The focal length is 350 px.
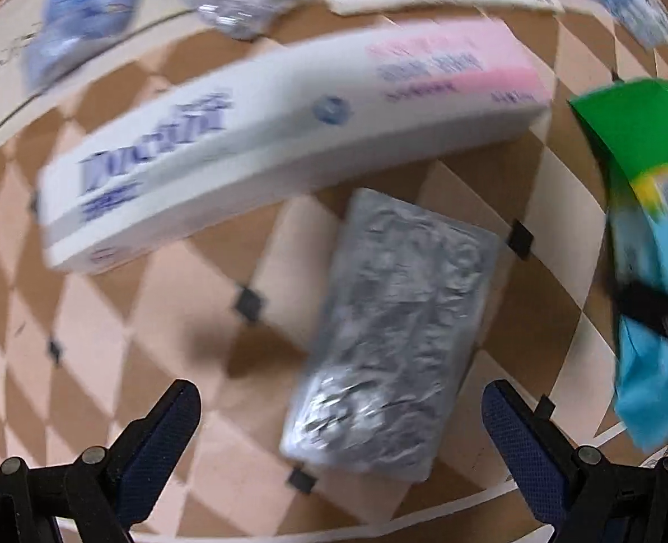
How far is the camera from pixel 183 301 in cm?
11.7

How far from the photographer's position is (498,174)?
0.389ft

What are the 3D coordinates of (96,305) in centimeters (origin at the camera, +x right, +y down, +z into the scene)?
(-9.8, 1.3, 11.7)

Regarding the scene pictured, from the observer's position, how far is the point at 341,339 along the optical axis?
4.49 inches

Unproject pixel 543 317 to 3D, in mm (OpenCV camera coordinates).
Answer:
(83, 18, 117)

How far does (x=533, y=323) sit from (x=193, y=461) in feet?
0.486

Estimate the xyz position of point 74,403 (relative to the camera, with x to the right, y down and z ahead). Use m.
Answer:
(-0.121, 0.060, 0.117)

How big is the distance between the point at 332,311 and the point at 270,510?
0.090m

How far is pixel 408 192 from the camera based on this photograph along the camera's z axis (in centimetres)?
11.8

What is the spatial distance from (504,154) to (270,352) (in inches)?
4.59

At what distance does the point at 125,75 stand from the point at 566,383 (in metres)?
0.241

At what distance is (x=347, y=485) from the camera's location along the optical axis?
0.117 metres

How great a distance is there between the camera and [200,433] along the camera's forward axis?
0.117 metres

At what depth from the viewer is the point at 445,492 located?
0.116m

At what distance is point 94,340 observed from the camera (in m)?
0.117

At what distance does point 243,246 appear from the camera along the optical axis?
117 millimetres

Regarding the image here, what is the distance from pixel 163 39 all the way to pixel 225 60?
0.129 feet

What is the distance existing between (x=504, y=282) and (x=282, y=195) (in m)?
0.086
